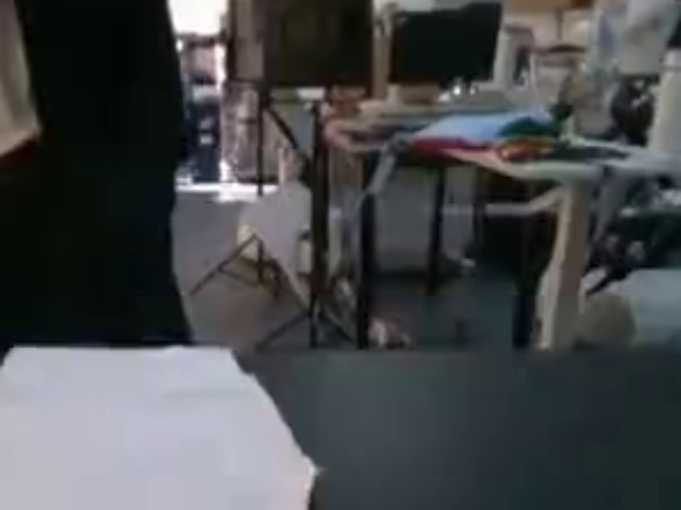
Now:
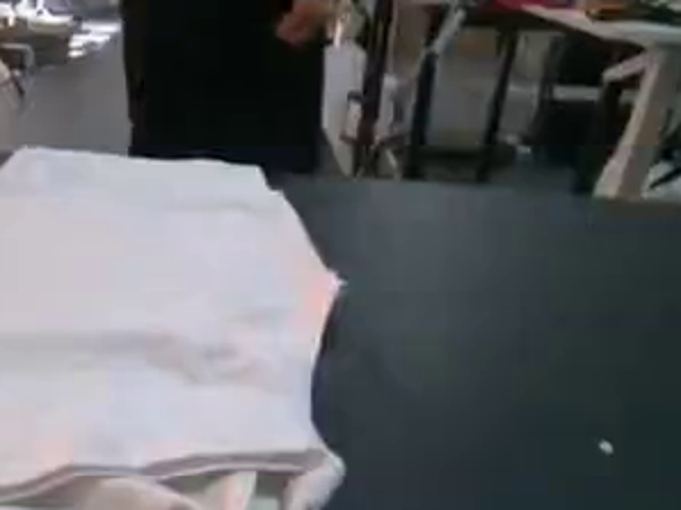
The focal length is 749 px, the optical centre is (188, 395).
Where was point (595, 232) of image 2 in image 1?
[537, 382]
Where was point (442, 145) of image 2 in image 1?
[391, 266]
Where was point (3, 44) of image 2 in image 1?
out of view
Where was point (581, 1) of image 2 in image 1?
[494, 145]
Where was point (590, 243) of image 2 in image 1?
[531, 394]
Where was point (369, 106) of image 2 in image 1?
[319, 240]
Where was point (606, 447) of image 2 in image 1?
out of view
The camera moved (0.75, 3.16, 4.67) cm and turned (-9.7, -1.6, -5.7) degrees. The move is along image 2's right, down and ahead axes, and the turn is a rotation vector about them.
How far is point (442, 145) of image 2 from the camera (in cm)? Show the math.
In image 1: (391, 266)
Lens distortion: small
Corrected for the turn = (391, 266) rotated by (9.7, 1.6, 5.7) degrees = (442, 152)
Parallax in y = 152 - 145 = 7 px, too small to triangulate
Estimated depth ≈ 354.7 cm
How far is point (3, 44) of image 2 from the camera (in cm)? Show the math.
In image 1: out of view, so can't triangulate
Estimated depth ≈ 488.6 cm
